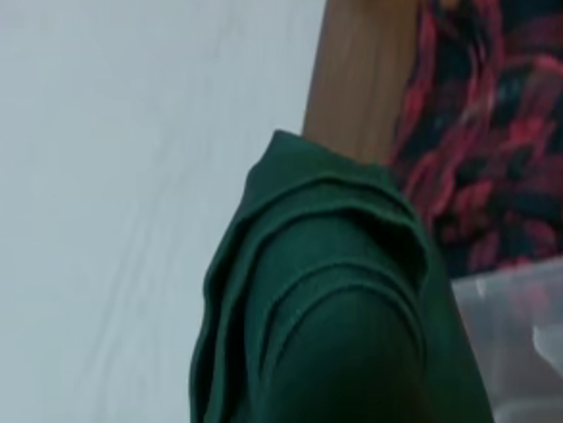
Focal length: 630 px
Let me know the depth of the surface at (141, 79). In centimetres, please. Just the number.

59.6

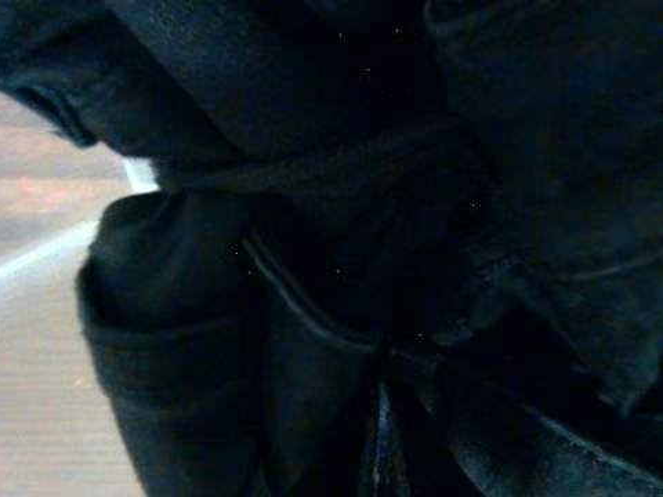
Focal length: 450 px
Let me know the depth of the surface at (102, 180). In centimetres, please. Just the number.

14.1

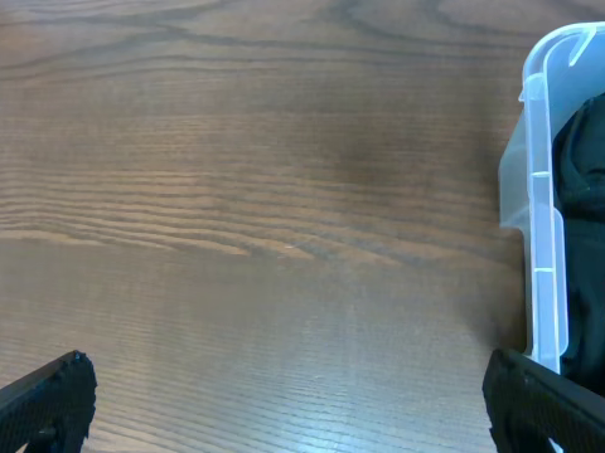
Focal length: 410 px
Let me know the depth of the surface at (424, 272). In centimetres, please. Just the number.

34.9

